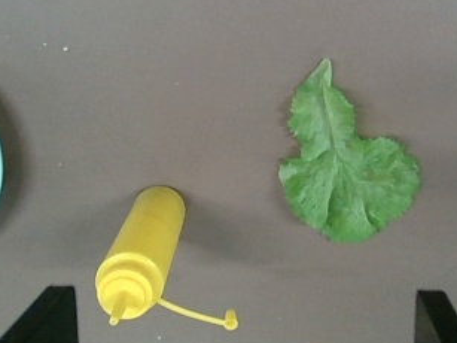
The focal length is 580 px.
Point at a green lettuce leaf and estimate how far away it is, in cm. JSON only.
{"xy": [350, 184], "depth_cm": 52.5}
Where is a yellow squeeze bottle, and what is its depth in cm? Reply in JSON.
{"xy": [131, 273], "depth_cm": 37.6}
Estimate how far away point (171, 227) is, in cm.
46.7
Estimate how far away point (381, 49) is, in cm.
51.2
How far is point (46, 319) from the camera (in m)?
0.131
